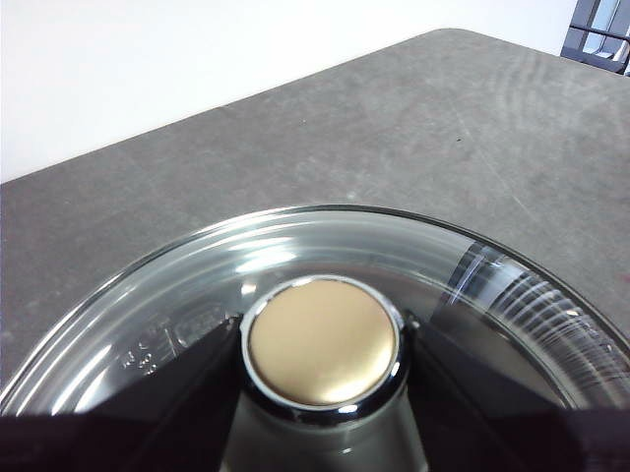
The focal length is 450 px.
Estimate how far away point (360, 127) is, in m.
0.608
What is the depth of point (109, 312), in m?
0.170
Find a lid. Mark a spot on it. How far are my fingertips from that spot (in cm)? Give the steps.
Where the fingertips would meet: pixel (321, 326), depth ~ 13.3 cm
Lid: pixel (486, 297), depth ~ 17.7 cm
Ahead = object depth - fingertip depth = 17.7 - 13.3 = 4.4 cm
Right of the fingertips ~ 6.5 cm
Down from the fingertips ~ -0.3 cm
Distance = sqrt(ahead**2 + right**2 + down**2) = sqrt(4.4**2 + 6.5**2 + (-0.3)**2) = 7.9 cm
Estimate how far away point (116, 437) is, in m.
0.061
